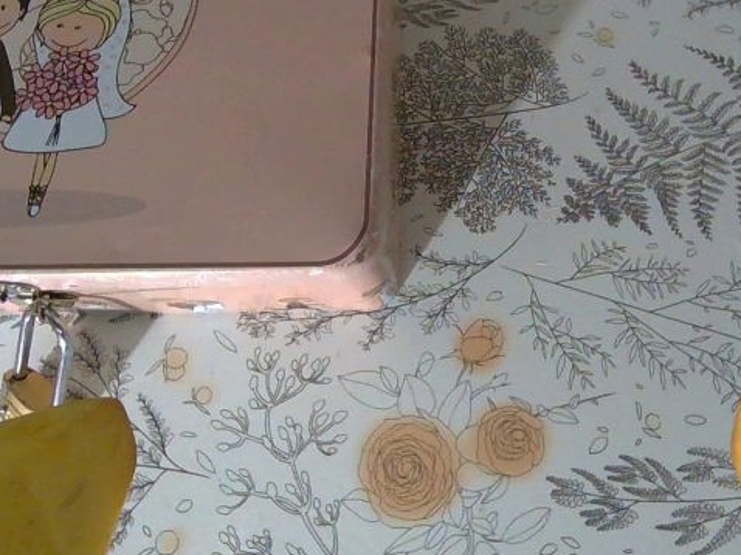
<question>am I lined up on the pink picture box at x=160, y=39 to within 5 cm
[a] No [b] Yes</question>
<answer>a</answer>
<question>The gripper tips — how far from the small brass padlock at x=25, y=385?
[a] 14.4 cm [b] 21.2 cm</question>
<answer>b</answer>
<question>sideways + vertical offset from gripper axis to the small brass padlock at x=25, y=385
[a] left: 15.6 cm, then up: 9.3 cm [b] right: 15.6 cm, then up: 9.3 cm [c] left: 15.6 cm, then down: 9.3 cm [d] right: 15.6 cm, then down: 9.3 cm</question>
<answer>c</answer>
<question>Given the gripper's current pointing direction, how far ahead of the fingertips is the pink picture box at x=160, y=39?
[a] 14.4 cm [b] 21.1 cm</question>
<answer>a</answer>
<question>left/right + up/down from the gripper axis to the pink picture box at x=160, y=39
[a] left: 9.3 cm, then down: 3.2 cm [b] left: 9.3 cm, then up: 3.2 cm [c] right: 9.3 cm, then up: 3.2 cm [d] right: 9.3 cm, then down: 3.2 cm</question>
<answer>b</answer>
